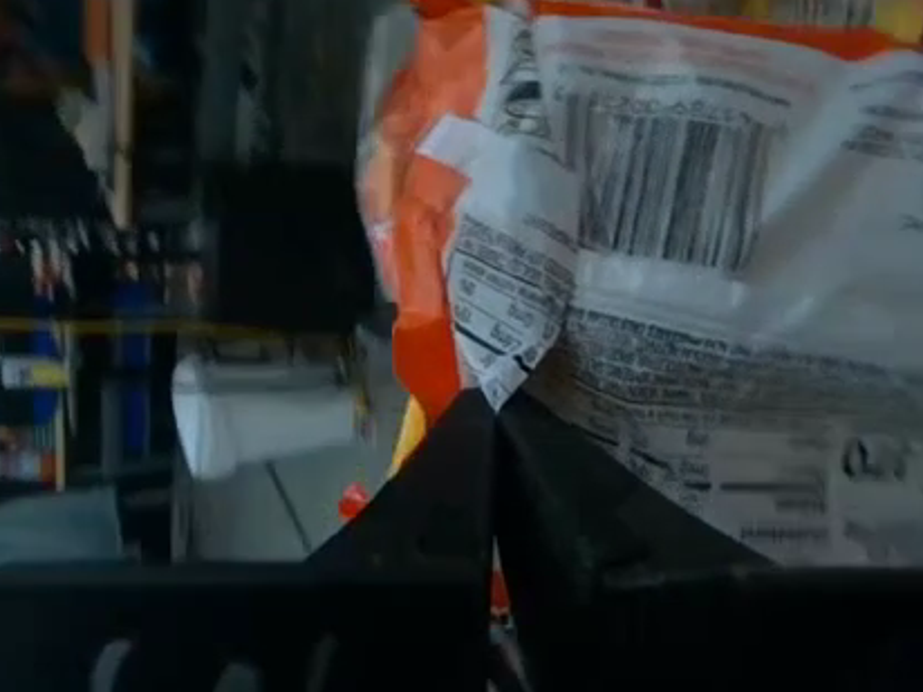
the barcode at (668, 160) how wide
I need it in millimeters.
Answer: 27
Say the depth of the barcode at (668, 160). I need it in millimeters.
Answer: 104
